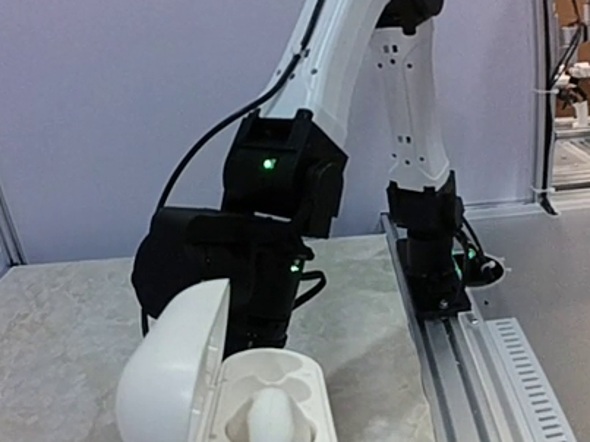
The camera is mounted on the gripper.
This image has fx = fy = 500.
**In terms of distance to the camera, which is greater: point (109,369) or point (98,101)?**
point (98,101)

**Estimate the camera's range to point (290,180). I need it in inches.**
12.9

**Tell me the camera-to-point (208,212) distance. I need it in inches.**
12.1

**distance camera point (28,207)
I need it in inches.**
35.0

